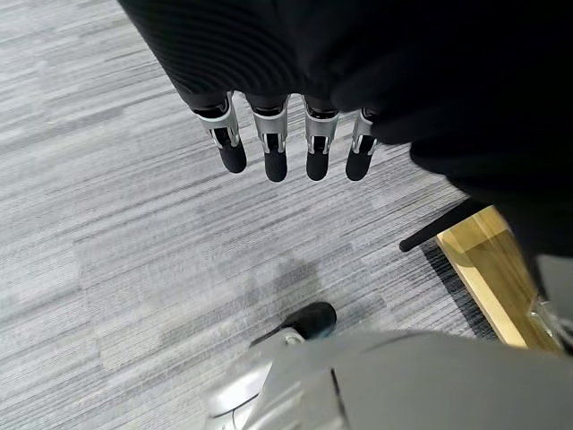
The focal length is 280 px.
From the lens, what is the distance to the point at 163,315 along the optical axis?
0.527m

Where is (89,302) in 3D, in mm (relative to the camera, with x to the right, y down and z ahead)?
(-380, 133, 524)

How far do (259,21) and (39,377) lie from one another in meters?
0.673

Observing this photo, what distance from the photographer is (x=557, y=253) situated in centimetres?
7.9

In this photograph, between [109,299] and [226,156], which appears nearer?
[226,156]

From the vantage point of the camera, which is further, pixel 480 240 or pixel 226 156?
pixel 480 240

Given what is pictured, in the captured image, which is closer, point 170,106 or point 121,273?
point 121,273

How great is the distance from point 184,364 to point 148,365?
2.50 inches

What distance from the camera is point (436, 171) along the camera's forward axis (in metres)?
0.076

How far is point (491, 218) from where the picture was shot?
57.3 cm

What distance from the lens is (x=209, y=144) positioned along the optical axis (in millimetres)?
645

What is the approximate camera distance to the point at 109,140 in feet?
2.069

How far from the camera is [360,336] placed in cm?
17.3

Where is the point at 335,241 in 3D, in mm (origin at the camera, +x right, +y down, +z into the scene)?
(90, 23, 596)

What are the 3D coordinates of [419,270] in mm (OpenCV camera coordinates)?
(266, 84, 590)

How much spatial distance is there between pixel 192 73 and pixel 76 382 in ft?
2.015

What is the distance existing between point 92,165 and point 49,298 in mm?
283

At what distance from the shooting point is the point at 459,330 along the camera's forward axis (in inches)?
21.98

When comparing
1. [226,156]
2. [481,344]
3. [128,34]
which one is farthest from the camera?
[128,34]

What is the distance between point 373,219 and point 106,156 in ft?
1.985

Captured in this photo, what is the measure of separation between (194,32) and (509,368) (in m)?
0.141

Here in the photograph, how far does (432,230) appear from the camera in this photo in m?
0.485

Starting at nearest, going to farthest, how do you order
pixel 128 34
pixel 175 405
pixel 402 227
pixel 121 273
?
pixel 175 405 → pixel 121 273 → pixel 402 227 → pixel 128 34
